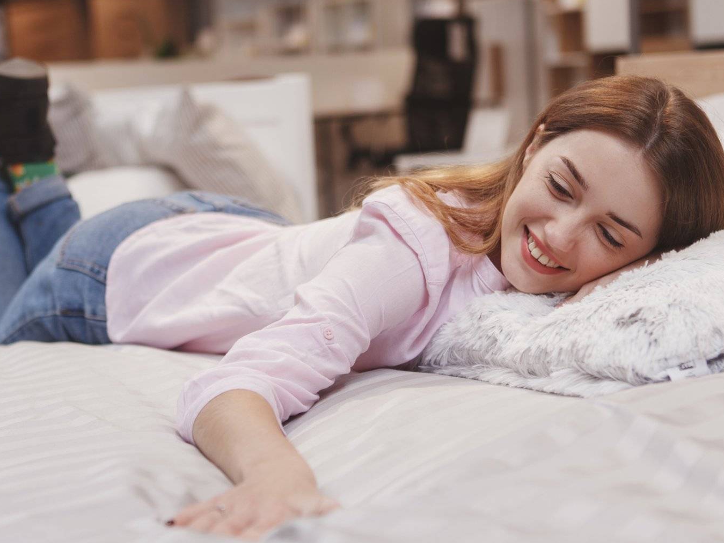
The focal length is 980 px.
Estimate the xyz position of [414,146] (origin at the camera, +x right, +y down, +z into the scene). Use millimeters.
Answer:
(321, -775, 6103)

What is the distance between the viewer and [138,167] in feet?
9.50

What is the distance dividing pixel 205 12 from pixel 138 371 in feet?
28.4

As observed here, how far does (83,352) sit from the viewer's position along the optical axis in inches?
53.6

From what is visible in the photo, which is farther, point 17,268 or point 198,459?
point 17,268

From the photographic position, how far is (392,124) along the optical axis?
7.06 m

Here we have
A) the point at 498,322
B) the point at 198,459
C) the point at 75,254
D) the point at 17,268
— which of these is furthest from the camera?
the point at 17,268

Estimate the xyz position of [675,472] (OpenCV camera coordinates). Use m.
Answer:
(0.23, 0.15, 0.73)

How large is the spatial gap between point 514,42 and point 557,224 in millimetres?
6074

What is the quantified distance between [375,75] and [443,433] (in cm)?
574

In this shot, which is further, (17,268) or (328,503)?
(17,268)

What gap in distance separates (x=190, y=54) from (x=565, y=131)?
5.97 meters

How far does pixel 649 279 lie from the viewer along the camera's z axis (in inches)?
40.3

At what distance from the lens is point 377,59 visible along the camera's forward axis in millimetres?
6399

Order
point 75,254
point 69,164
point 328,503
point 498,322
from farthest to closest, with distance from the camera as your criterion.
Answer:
point 69,164 → point 75,254 → point 498,322 → point 328,503

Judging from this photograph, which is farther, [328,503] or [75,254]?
[75,254]

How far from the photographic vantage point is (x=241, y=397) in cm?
91

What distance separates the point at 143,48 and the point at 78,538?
9142 mm

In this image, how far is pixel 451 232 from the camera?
3.77 ft

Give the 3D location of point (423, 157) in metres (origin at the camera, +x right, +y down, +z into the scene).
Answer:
(0.30, -0.55, 4.79)

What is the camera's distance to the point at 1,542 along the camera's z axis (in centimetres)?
66

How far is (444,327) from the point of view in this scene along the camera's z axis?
1147mm

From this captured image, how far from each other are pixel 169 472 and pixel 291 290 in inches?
19.3
